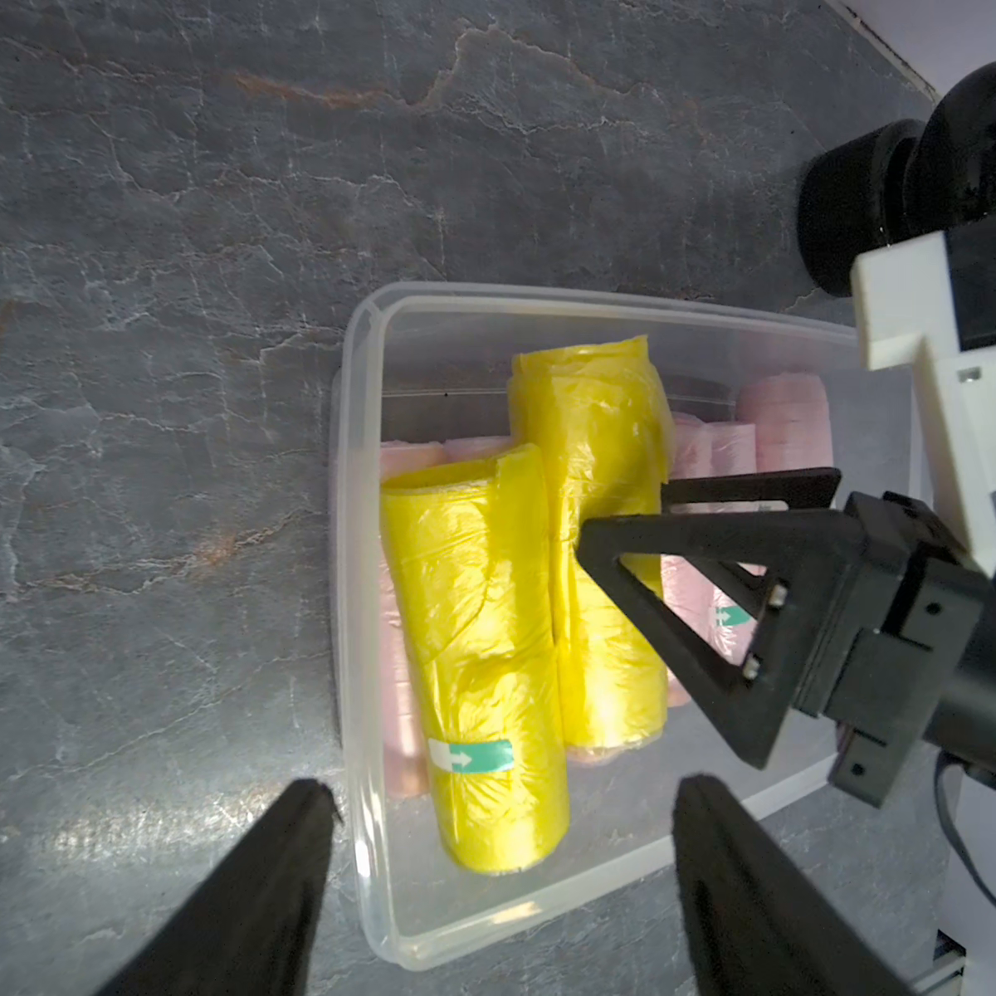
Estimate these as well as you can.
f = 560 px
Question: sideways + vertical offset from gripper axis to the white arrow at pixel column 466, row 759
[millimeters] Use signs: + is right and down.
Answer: -8, 63

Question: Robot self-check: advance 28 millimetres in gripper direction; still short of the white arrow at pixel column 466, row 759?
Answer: Yes

